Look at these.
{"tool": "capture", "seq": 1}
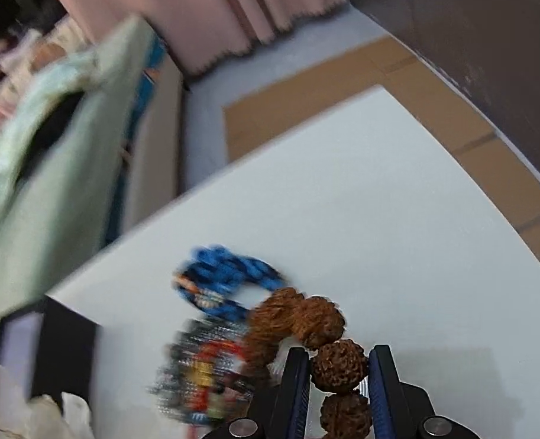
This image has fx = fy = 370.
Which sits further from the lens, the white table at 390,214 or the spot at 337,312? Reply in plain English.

Comparing the white table at 390,214 and the spot at 337,312, the more distant object is the white table at 390,214.

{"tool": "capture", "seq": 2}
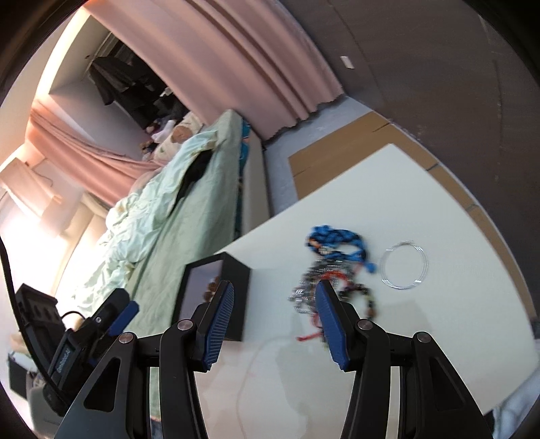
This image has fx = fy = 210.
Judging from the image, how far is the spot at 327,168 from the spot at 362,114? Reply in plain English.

The distance separating the spot at 327,168 and the spot at 362,114 is roughly 53cm.

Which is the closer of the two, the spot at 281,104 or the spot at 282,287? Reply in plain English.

Of the spot at 281,104 and the spot at 282,287, the shallower in depth is the spot at 282,287.

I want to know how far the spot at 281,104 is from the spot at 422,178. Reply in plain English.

The estimated distance from the spot at 422,178 to the spot at 281,104 is 143cm.

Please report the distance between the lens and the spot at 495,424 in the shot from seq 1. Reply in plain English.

The depth of the spot at 495,424 in the shot from seq 1 is 11cm.

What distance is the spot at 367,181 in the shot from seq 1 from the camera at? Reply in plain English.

The camera sees the spot at 367,181 in the shot from seq 1 at a depth of 22cm.

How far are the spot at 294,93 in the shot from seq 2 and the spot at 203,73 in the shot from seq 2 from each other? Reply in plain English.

The direct distance between the spot at 294,93 in the shot from seq 2 and the spot at 203,73 in the shot from seq 2 works out to 69cm.

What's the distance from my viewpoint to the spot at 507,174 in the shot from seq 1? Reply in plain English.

From the lens, the spot at 507,174 in the shot from seq 1 is about 65cm away.

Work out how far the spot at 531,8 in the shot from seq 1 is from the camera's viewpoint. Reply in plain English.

From the look of it, the spot at 531,8 in the shot from seq 1 is 40cm from the camera.

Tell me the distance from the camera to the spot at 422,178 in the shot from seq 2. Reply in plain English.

From where the picture was taken, the spot at 422,178 in the shot from seq 2 is about 21cm away.

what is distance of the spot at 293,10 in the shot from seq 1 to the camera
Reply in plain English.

The distance from the camera to the spot at 293,10 in the shot from seq 1 comes out to 142cm.

